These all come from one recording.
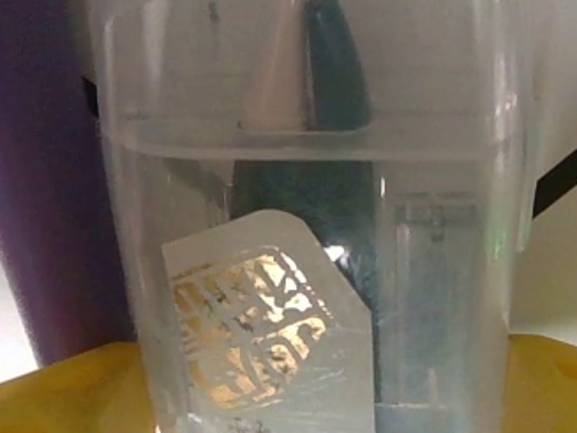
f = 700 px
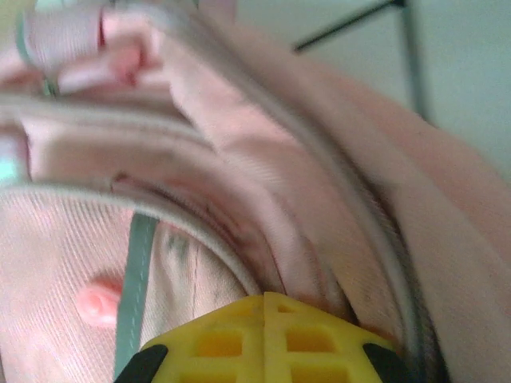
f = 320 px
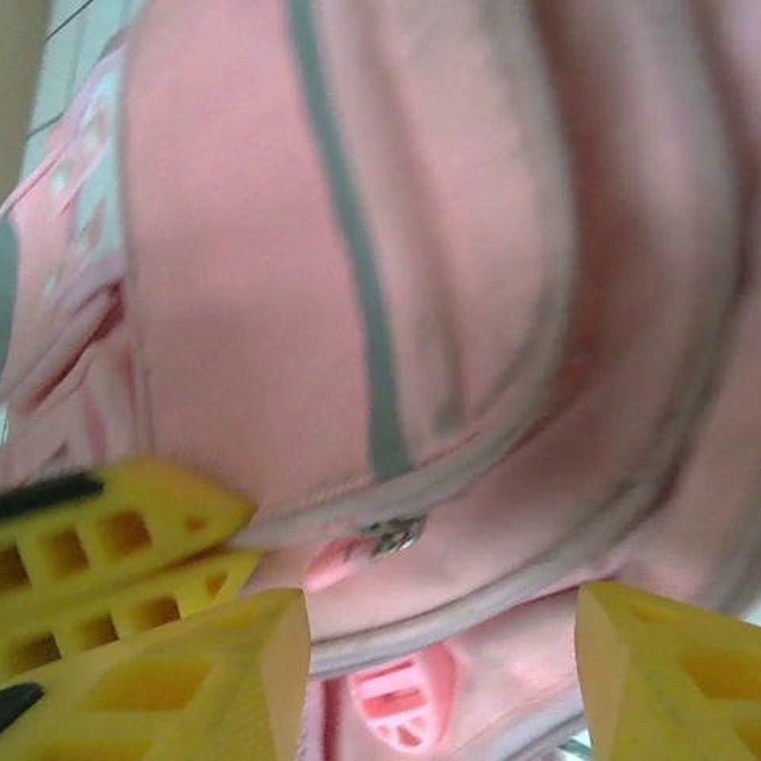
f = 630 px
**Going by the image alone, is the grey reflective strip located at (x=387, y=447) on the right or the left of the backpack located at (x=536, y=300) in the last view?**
left

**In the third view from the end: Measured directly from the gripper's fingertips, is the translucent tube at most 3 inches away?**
yes

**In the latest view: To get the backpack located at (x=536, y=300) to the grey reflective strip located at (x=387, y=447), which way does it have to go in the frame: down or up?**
down

